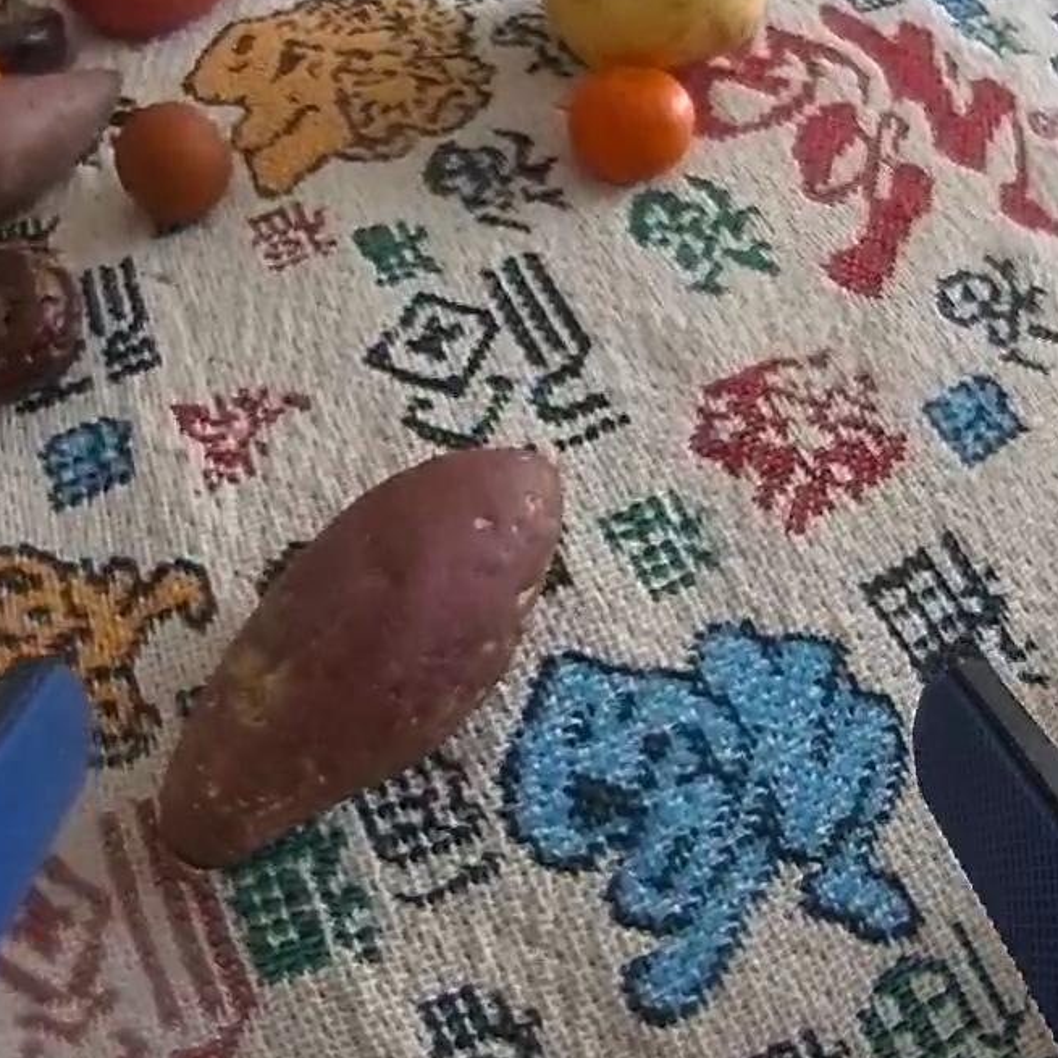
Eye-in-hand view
The estimated width of the sweet potato at (388, 629) is 1.5 inches.
The z-distance from the camera to the sweet potato at (388, 629) is 5.9 inches.
